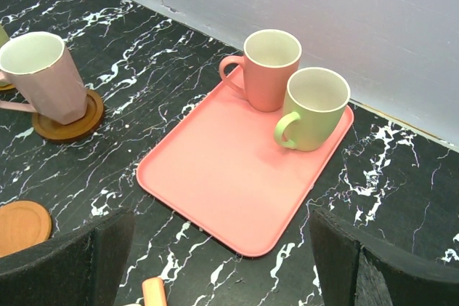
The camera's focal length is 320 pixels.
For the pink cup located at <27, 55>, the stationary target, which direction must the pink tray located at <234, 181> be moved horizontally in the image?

left

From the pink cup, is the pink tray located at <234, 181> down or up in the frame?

down

